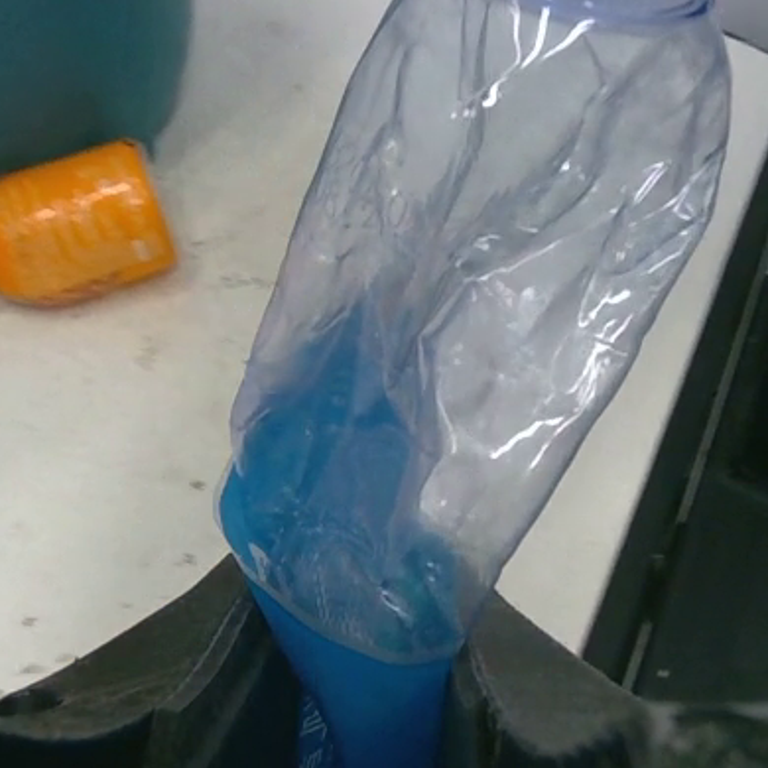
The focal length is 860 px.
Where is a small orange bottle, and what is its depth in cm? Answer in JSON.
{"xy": [60, 239], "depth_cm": 39.4}
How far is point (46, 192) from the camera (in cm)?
39.3
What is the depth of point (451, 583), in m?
0.105
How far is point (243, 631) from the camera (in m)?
0.096
